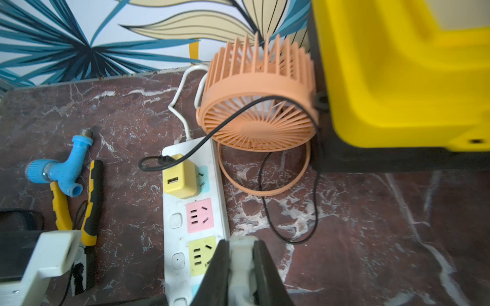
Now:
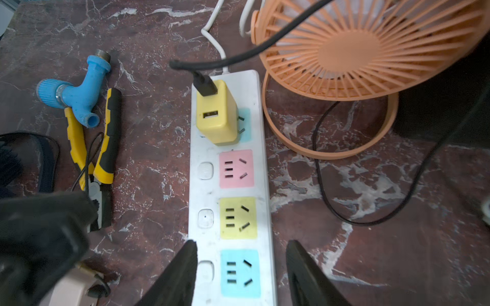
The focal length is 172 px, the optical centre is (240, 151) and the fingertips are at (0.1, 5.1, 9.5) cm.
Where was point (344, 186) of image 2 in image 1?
[284, 214]
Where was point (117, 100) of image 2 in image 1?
[99, 170]
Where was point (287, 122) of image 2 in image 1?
[239, 170]
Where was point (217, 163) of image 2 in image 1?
[184, 213]
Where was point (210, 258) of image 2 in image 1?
[183, 295]
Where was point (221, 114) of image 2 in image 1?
[180, 179]
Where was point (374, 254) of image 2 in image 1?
[311, 265]
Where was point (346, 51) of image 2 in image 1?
[258, 129]
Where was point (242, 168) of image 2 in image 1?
[204, 214]
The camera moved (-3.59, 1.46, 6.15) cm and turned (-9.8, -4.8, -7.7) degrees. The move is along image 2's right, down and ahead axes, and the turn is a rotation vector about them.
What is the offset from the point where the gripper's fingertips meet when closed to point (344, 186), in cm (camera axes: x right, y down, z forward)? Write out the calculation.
Same point in image 1: (284, 214)
Lens distortion: small
Corrected for the turn = (284, 214) rotated by (9.8, 4.8, 7.7) degrees = (290, 189)
Parallax in x = 290 − 344 = -54 px
Pixels from centre = 290 − 240 = 50 px
Depth = (focal length × move right − pixels from centre × move ahead) / parallax = (172 × (-3.59) − 50 × 6.15) / (-54) = (-617.48 − 307.5) / (-54) = -924.98 / (-54) = 17.1 cm
Right of the camera ≈ 10.3 cm
Down from the camera ≈ 3.3 cm
From the fingertips = (right, down, depth) − fingertips = (10.3, 3.3, 17.1) − (0.1, 5.1, 9.5) = (10.2, -1.8, 7.6) cm
If I closed now, would that point be between the fingertips? no
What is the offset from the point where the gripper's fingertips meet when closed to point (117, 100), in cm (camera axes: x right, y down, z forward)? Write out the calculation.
Same point in image 1: (99, 170)
Lens distortion: small, but non-square pixels can throw off triangulation
Depth by eye ≈ 24.1 cm
Right of the camera ≈ -17.3 cm
Down from the camera ≈ -6.6 cm
From the fingertips = (right, down, depth) − fingertips = (-17.3, -6.6, 24.1) − (0.1, 5.1, 9.5) = (-17.4, -11.7, 14.6) cm
If I closed now, would that point be between the fingertips? no
